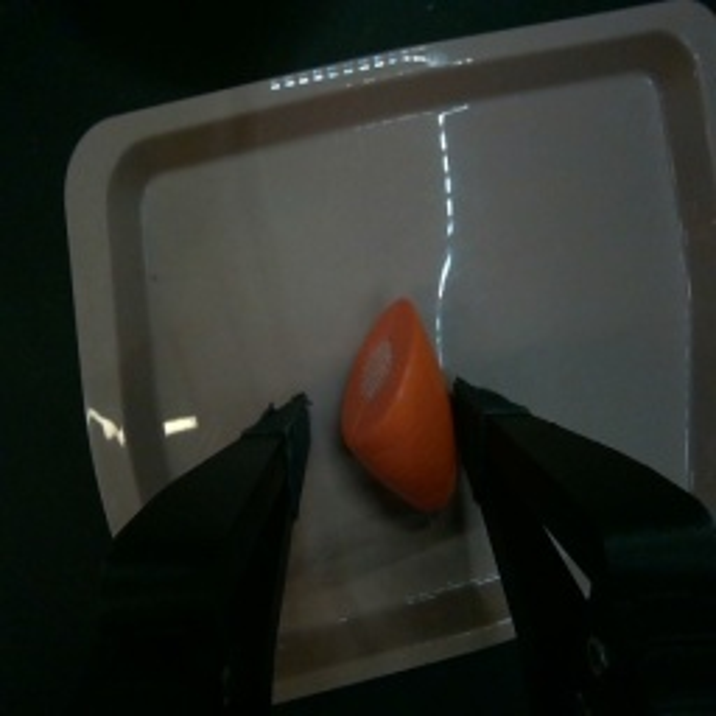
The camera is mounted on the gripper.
[request] How far does the spot at pixel (454,264) sit from the pink tray @ (169,169)? (in mm)
[reply] 95 millimeters
[request] camera to the pink tray @ (169,169) distance pls
(in mm)
[reply] 137 millimeters
[request] distance camera the spot at pixel (524,244)
(in mm)
[reply] 149 millimeters
[request] what is distance of the spot at pixel (348,177) to the camera
(in mm)
[reply] 143 millimeters
[request] What's the depth of the spot at pixel (681,48) in this frame? (in mm)
[reply] 144 millimeters
[request] Say the depth of the spot at pixel (387,188). (in mm)
[reply] 144 millimeters
[request] How far is the spot at pixel (247,96) from me, looking through this camera? (in mm)
[reply] 133 millimeters
